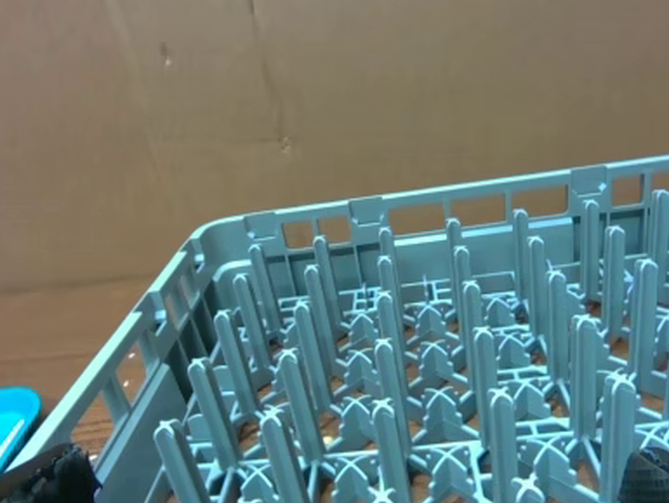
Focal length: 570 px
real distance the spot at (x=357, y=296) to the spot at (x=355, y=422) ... 15.9 centimetres
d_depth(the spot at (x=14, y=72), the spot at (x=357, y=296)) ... 10.6 centimetres
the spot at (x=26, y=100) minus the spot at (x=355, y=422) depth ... 25.9 centimetres
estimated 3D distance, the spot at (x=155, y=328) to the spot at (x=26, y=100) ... 38.0 centimetres
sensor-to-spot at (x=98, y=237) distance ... 67.9 centimetres
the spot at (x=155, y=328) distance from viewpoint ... 38.6 centimetres
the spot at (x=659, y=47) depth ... 51.4 centimetres
